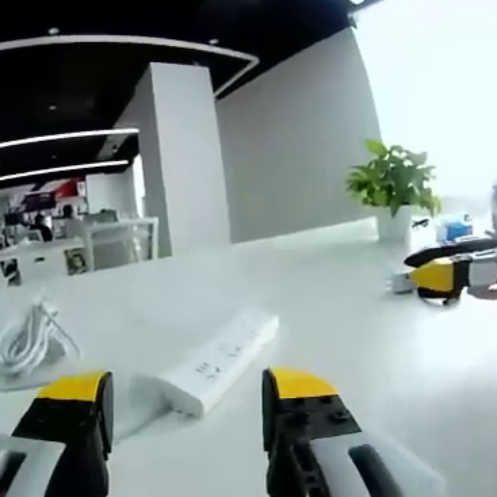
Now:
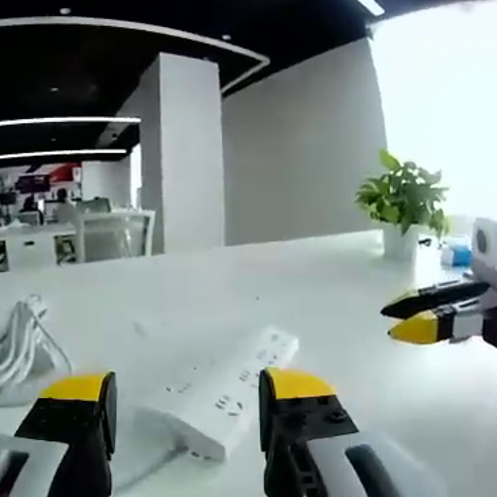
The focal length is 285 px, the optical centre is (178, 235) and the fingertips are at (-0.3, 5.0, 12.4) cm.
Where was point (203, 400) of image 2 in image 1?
[187, 366]
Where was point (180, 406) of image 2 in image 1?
[168, 371]
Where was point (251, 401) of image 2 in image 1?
[230, 368]
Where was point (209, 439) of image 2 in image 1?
[191, 396]
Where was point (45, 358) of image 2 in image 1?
[57, 347]
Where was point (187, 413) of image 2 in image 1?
[175, 377]
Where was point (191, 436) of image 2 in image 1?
[177, 398]
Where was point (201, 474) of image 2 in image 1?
[183, 427]
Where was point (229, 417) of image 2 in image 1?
[208, 379]
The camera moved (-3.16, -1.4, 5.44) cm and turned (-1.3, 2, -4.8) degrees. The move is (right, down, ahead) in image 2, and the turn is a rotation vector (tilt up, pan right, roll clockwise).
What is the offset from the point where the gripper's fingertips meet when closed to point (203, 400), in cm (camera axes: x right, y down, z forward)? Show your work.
Same point in image 1: (187, 366)
Lens distortion: too large to triangulate
Estimated depth ≈ 20.9 cm
Right of the camera ≈ 2.2 cm
Down from the camera ≈ 13.8 cm
From the fingertips = (right, down, depth) − fingertips = (2.2, 13.8, 20.9) − (-0.3, 5.0, 12.4) = (2.5, 8.8, 8.5) cm
Between the fingers? no
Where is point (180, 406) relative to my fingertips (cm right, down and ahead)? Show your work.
Same point in image 1: (168, 371)
Lens distortion: too large to triangulate
Estimated depth ≈ 20.2 cm
Right of the camera ≈ 0.2 cm
Down from the camera ≈ 14.0 cm
From the fingertips = (right, down, depth) − fingertips = (0.2, 14.0, 20.2) − (-0.3, 5.0, 12.4) = (0.5, 9.0, 7.8) cm
Between the fingers? no
